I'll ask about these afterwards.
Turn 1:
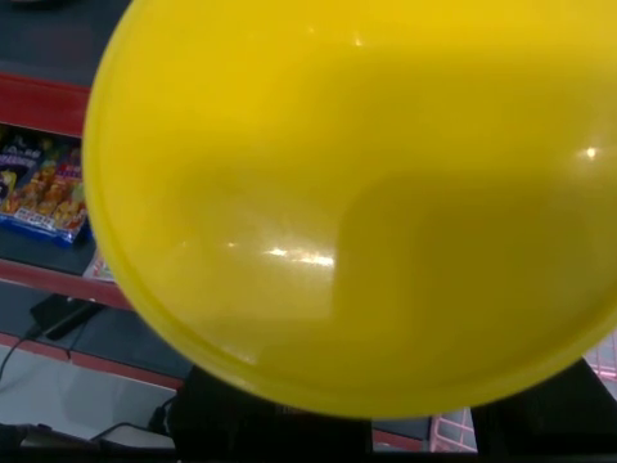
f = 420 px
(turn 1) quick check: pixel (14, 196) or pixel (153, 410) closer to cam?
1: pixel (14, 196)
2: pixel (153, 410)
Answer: 1
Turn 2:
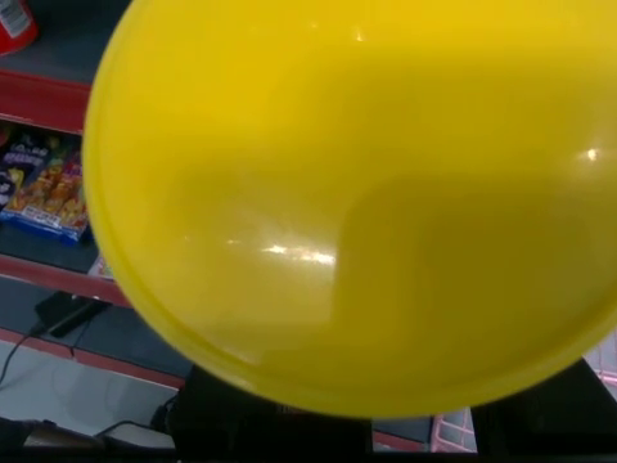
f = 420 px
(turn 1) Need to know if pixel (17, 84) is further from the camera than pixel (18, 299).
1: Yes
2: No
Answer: 2
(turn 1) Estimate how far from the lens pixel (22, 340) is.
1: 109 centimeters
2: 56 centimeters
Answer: 1
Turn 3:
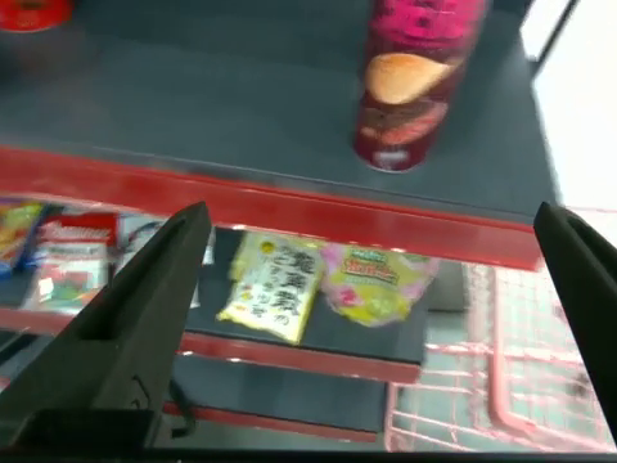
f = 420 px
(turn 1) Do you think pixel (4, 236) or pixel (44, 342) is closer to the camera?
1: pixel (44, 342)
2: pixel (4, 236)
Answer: 2
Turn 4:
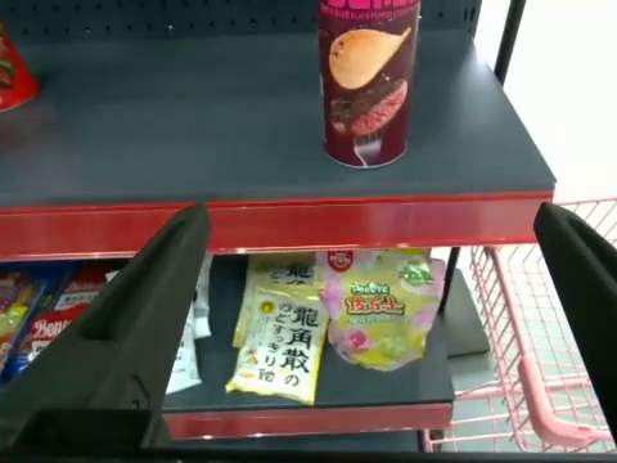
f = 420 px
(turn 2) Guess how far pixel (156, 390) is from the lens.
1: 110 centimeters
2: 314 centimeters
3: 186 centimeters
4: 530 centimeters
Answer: 1
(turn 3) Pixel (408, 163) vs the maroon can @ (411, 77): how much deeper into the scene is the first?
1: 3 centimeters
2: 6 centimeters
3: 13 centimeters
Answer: 2
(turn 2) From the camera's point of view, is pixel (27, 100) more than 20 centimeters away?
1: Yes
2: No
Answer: 1
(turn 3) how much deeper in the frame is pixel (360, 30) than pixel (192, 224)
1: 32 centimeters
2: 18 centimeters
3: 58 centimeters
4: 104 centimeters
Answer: 1
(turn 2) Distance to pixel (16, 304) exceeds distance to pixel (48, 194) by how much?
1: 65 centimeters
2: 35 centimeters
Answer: 2
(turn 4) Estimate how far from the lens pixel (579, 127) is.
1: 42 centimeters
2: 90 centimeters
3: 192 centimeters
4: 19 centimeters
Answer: 3
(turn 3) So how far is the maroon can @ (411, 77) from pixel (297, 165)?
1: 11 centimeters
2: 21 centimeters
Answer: 1
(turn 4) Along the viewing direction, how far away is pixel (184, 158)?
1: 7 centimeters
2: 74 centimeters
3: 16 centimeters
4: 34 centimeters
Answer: 4
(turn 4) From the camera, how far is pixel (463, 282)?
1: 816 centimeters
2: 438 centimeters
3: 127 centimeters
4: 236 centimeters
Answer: 3
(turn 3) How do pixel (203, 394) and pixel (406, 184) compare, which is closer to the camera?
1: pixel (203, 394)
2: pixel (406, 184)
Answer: 2
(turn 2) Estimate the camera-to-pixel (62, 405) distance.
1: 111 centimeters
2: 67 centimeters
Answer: 1
